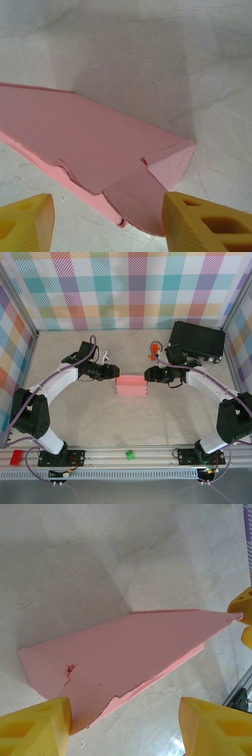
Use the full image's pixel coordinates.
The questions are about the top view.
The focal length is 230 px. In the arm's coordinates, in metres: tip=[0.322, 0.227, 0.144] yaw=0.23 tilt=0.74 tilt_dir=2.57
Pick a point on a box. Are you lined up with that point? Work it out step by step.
Box: at (71, 136)
Spot straight below the gripper: (168, 173)
Offset right in the picture ≈ -0.036 m
Offset up in the picture ≈ 0.028 m
Picture right, in the arm's axes = (cos(yaw), sin(yaw)) = (cos(0.23), sin(0.23)) = (0.974, 0.228)
Picture up, in the arm's axes = (-sin(yaw), cos(yaw)) = (-0.228, 0.974)
Move = offset right * picture right + offset up * picture up = -0.036 * (0.974, 0.228) + 0.028 * (-0.228, 0.974) = (-0.041, 0.019) m
New position = tip + move = (0.322, 0.227) + (-0.041, 0.019) = (0.281, 0.246) m
Distance to move = sqrt((-0.041)^2 + 0.019^2) = 0.045 m
Lined up (within 0.02 m)? 0.045 >= 0.02, so no
